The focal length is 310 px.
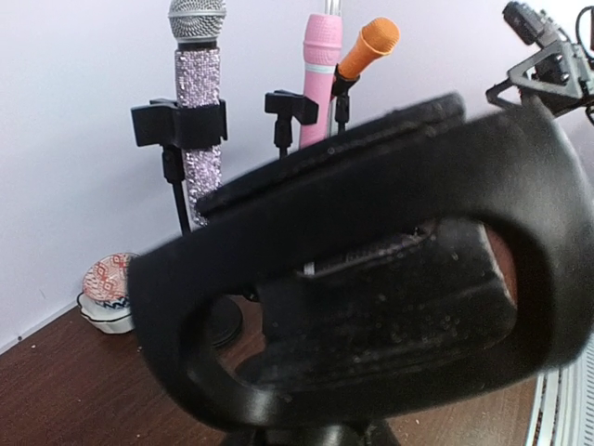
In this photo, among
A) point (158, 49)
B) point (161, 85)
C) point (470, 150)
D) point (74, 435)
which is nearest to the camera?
point (470, 150)

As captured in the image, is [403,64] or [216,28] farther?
[403,64]

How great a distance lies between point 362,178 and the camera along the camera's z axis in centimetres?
4.3

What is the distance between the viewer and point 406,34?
27.32 inches

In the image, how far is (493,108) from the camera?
2.140 ft

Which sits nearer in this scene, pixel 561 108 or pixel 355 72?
pixel 561 108

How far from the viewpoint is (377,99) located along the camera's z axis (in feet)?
2.756

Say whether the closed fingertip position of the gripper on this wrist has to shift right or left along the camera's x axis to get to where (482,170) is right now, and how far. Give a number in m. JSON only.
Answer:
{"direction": "right", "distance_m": 0.024}

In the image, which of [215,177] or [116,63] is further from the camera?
[116,63]

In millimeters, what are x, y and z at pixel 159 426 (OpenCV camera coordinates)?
(-180, 239, 306)

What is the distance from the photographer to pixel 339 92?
0.452m

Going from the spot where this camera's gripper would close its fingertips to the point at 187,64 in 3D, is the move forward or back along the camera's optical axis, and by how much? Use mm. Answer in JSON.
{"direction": "forward", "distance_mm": 132}

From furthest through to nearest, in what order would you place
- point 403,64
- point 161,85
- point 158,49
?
point 403,64
point 161,85
point 158,49

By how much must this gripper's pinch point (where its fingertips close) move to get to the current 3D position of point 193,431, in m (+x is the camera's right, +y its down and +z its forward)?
(-0.135, 0.185, 0.214)

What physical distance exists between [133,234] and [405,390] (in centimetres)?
62.4

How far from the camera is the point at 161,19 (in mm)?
431

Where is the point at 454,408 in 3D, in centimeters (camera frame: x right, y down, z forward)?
(19.7, 23.2, 33.7)

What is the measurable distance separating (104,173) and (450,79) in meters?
0.819

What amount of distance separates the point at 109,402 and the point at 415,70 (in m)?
0.959

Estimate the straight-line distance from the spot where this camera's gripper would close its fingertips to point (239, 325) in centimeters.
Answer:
37.4

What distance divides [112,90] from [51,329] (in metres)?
0.423

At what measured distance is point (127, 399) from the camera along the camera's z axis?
33.0 cm

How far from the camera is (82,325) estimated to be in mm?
421

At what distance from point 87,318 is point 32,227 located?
0.182 metres

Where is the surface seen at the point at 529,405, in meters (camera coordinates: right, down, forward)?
(0.321, 0.247, 0.321)

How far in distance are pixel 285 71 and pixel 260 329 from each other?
632 millimetres

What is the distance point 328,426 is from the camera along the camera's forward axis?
0.206 ft
